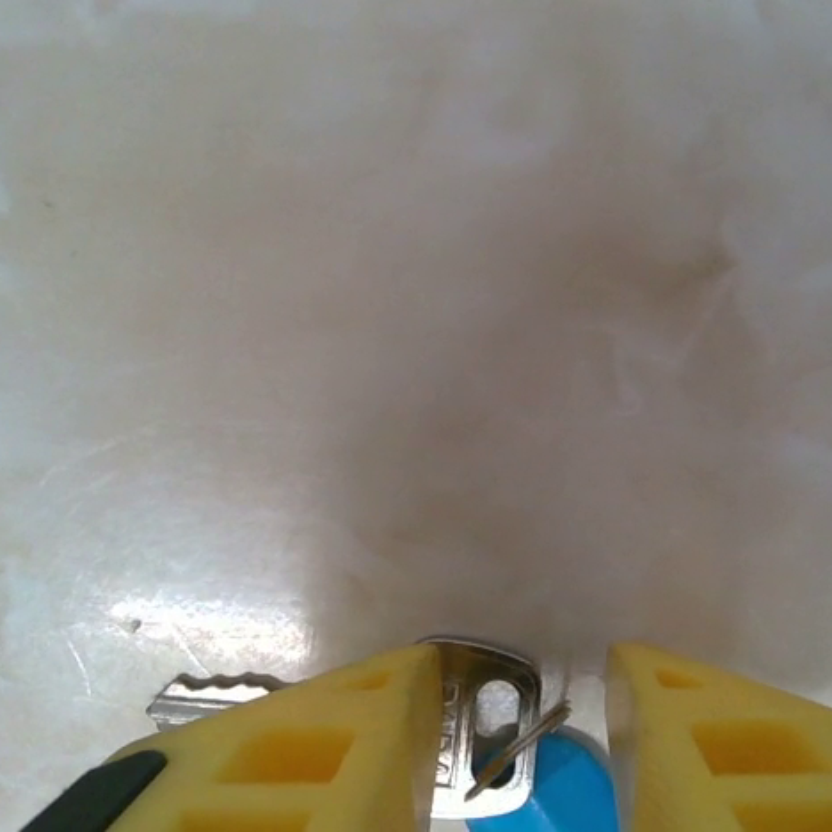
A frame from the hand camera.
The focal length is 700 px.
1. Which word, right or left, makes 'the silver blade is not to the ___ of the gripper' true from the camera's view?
right
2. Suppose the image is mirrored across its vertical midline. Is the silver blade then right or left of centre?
right
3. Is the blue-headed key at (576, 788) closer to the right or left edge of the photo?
right
